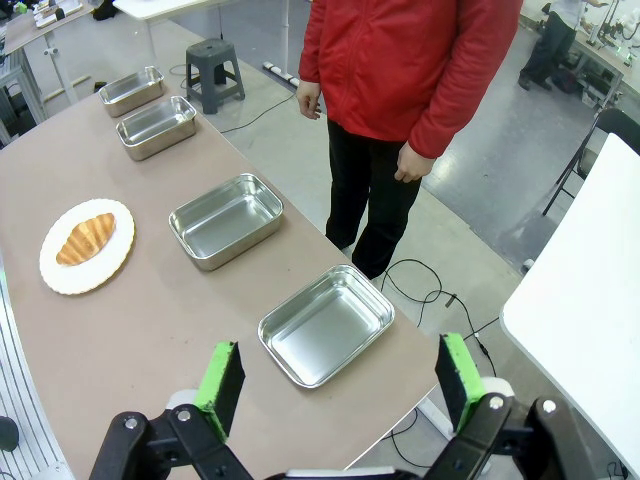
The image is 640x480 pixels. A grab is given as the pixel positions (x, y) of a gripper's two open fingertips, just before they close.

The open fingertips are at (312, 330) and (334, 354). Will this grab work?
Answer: No

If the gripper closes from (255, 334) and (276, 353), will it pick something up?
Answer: No

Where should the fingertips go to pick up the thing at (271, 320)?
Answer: [[351, 338], [374, 361]]

